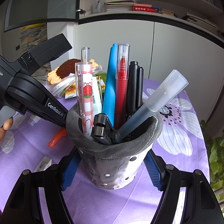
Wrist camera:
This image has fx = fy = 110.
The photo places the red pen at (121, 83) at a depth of 86 mm.
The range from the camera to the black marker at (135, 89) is 82 mm.
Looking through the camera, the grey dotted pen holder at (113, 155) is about 52 mm away.
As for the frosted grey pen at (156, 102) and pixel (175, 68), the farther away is pixel (175, 68).
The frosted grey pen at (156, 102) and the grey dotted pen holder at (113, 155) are 37 mm apart.
